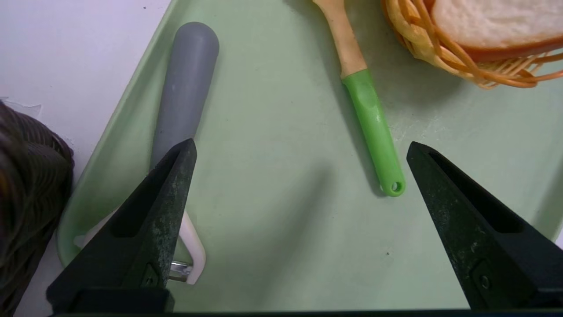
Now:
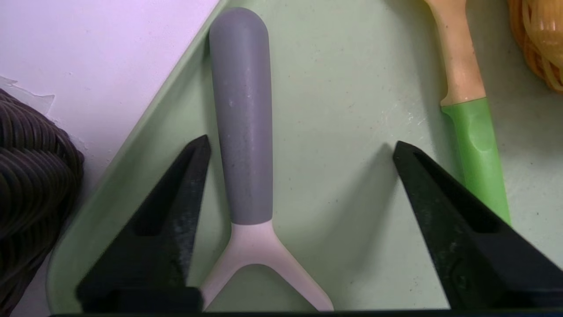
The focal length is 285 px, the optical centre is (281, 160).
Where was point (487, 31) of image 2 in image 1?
[368, 20]
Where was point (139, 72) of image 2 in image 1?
[107, 80]
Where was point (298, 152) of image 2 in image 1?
[239, 126]
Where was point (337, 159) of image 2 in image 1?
[269, 128]
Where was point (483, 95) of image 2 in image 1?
[364, 67]
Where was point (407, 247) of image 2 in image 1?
[330, 187]
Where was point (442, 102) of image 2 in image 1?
[341, 76]
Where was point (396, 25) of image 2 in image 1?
[300, 22]
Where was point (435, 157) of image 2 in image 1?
[342, 118]
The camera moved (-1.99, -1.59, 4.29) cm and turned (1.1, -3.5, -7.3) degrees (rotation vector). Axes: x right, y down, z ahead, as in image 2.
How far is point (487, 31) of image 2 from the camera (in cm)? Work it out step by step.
In image 1: (368, 20)
Lens distortion: small
With the camera's turn undone = (368, 20) rotated by (-1.1, 3.5, 7.3) degrees = (404, 37)
Parallax in x = 404 - 487 = -83 px
Pixels from centre = 404 - 281 = 123 px
Depth = (focal length * move right - pixels from centre * move ahead) / parallax = (285 * (-1.99) - 123 * 4.29) / (-83) = (-567.15 - 527.67) / (-83) = -1094.82 / (-83) = 13.2 cm
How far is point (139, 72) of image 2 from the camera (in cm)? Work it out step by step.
In image 1: (107, 80)
Lens distortion: small
With the camera's turn undone = (107, 80) rotated by (-1.1, 3.5, 7.3) degrees = (142, 69)
Parallax in x = 142 - 139 = 3 px, too small to triangulate
Depth ~ 13.0 cm
